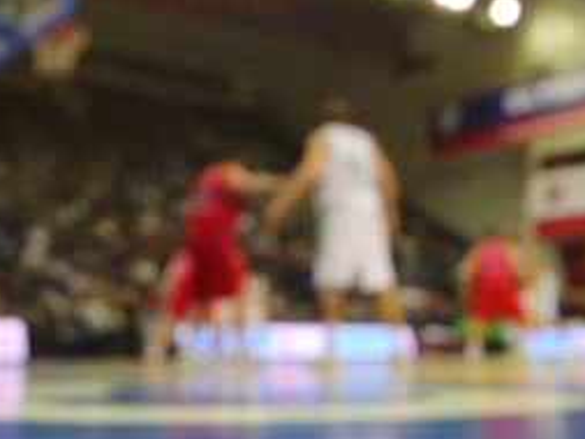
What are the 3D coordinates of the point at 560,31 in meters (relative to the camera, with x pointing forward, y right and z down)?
(16.50, 4.96, -3.49)

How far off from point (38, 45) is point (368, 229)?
19.4ft

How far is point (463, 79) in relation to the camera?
60.4 ft

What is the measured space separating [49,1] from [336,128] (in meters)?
3.92

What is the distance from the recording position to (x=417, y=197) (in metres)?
19.6

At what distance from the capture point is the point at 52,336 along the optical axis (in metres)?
11.1

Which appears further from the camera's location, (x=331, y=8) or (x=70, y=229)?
(x=331, y=8)

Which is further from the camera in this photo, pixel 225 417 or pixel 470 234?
pixel 470 234

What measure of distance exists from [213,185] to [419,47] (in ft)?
45.7

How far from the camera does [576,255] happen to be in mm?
17712

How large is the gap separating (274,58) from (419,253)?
7.29 meters

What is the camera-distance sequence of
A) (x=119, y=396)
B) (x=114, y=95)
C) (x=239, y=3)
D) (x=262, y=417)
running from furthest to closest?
(x=114, y=95), (x=239, y=3), (x=119, y=396), (x=262, y=417)

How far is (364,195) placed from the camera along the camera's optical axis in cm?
562

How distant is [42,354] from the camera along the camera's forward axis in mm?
10964

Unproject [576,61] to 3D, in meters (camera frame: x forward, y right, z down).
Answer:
(16.51, 5.26, -2.93)

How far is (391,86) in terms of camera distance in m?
20.2

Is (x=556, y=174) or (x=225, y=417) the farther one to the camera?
(x=556, y=174)

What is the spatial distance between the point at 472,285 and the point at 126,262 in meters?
6.29

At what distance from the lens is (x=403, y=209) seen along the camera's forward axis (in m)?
19.3

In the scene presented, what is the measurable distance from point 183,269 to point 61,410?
366cm

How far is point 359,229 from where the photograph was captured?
556 cm

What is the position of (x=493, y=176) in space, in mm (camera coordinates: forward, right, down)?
(17940, 4055, -864)

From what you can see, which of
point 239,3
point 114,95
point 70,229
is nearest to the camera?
point 70,229
